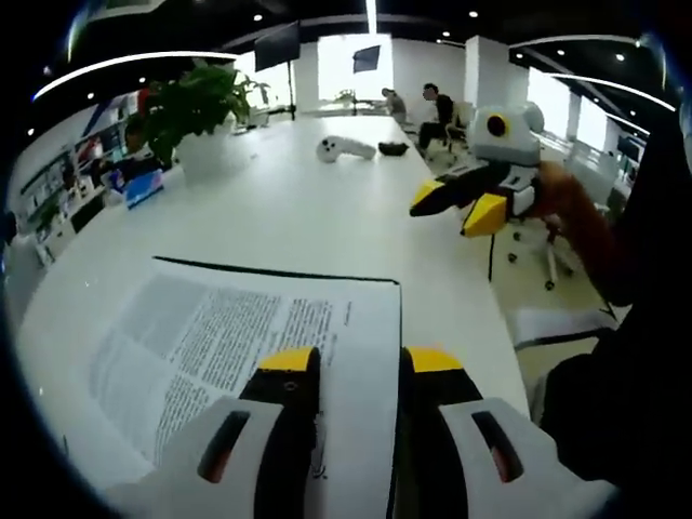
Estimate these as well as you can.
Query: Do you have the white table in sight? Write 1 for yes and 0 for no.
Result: 1
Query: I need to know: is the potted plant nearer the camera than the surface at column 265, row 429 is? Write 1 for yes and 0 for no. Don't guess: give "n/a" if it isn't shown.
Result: 0
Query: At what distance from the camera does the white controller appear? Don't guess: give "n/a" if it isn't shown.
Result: about 46.8 cm
